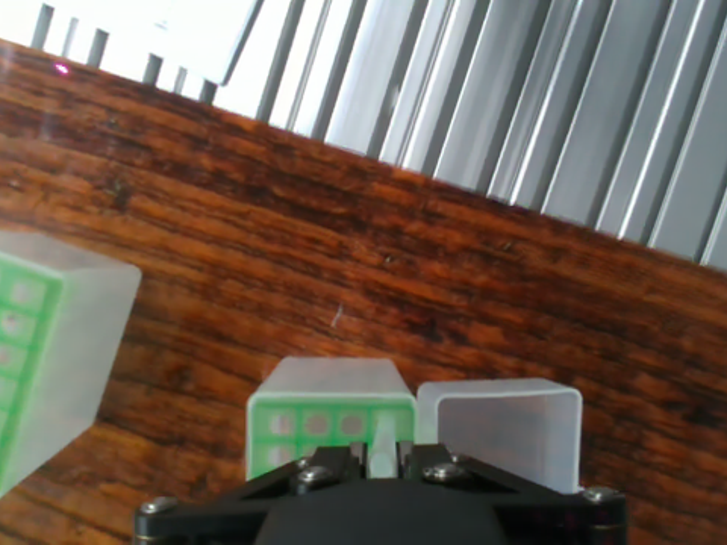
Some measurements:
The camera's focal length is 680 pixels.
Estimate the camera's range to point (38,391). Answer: About 37.2 centimeters.
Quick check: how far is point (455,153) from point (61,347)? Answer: Just about 27.7 centimeters.
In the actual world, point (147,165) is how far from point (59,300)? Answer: Roughly 15.0 centimeters.
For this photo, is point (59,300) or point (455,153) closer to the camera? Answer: Pretty sure it's point (59,300).
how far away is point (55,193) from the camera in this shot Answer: I'd estimate 48.4 centimeters.
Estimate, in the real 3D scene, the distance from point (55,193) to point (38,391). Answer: Approximately 16.8 centimeters.
